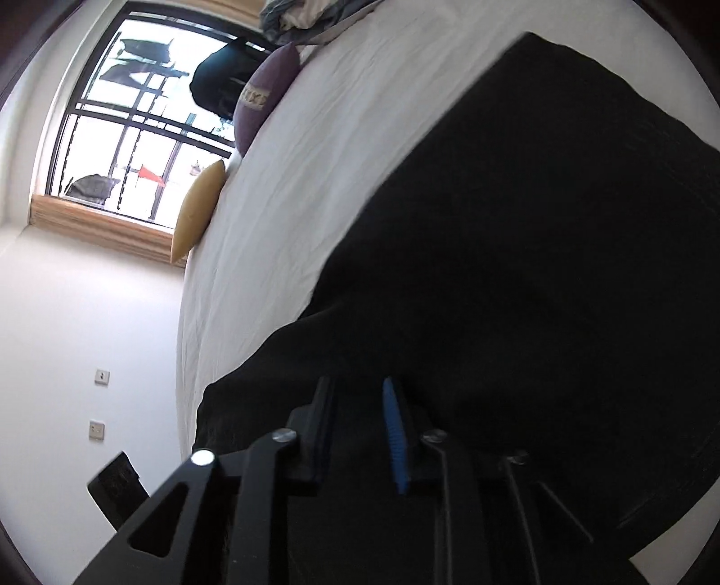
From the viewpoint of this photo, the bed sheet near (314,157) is 27.1 cm away.
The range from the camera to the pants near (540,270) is 9.0 cm.
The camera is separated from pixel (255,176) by 46.1 cm.
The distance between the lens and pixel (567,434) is 7.2 cm.
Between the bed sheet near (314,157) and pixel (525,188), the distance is 24.8 cm.
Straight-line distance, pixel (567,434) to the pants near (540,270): 6.3 cm.
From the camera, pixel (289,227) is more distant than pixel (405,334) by 13.0 cm.
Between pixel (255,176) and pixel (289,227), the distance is 30.3 cm.
